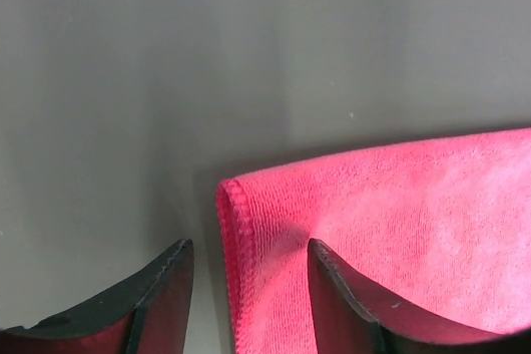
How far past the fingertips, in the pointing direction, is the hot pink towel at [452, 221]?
Estimated 3.1 cm.

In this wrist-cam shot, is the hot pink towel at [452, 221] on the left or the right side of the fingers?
Pretty sure it's right.

